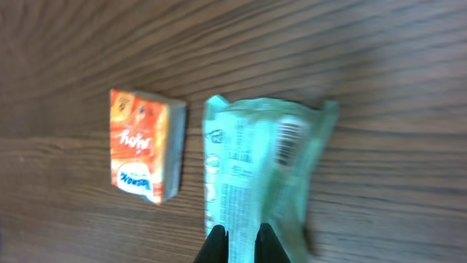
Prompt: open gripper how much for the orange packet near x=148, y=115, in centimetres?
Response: 5 cm

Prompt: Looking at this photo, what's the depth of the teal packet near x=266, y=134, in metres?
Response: 0.15 m

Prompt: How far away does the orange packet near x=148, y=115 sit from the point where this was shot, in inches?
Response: 7 in

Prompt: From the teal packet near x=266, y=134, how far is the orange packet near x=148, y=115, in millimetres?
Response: 80 mm

